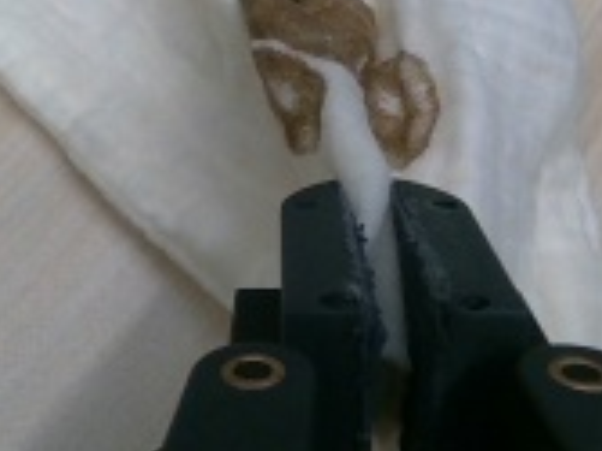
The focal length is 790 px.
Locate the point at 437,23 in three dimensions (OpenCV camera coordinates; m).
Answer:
(0.026, -0.039, 0.150)

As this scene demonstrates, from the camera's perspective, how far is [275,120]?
0.464 ft

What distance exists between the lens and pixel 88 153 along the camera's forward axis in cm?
14.4

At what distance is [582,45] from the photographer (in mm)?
174

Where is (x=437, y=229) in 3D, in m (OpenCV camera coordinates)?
(0.016, 0.000, 0.093)

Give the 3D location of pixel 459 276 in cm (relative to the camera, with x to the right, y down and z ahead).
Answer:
(1.7, 0.5, 8.3)

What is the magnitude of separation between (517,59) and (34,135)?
0.314ft

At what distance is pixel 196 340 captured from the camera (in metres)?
0.137

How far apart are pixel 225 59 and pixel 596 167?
7.9cm

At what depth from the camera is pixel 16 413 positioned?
13.0 cm

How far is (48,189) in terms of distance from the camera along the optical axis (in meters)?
0.147

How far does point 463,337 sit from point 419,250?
1.5 centimetres

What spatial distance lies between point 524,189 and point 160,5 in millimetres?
84

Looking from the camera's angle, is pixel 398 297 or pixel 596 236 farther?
pixel 596 236

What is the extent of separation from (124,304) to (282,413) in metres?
0.079

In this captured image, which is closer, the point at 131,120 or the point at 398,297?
the point at 398,297

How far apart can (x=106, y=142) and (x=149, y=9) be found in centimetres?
3.7

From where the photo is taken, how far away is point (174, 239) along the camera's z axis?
13.4 centimetres

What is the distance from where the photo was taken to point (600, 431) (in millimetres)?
64

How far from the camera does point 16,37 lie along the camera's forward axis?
0.157m
